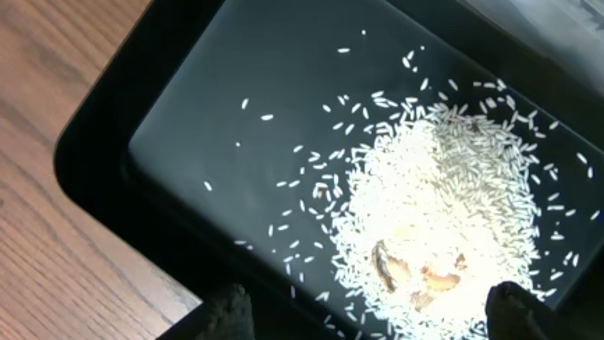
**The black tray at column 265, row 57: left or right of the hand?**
Left for the black tray at column 265, row 57.

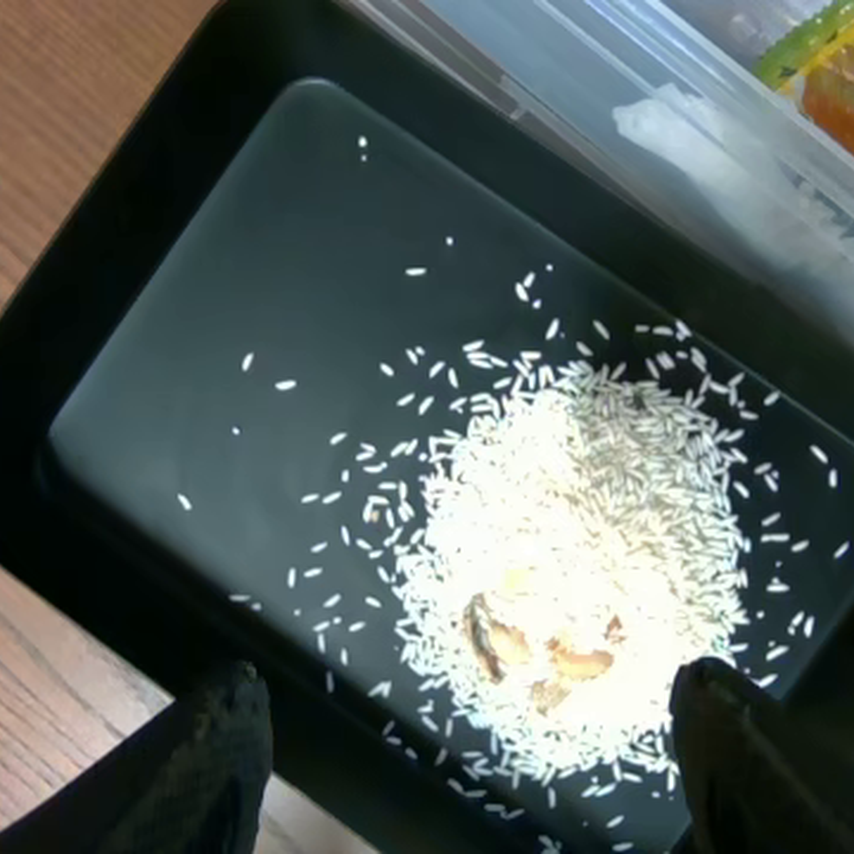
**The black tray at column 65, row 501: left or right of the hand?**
Left for the black tray at column 65, row 501.

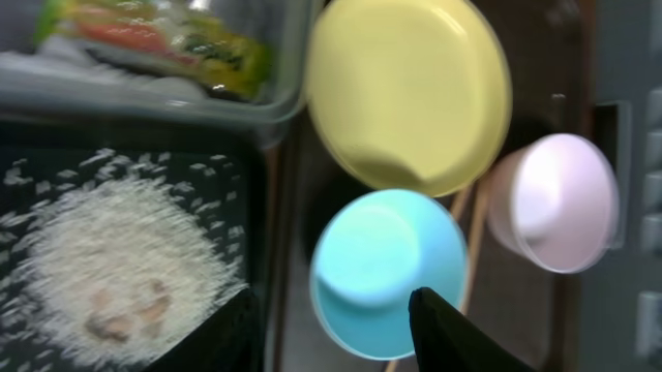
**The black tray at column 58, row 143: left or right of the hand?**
Left for the black tray at column 58, row 143.

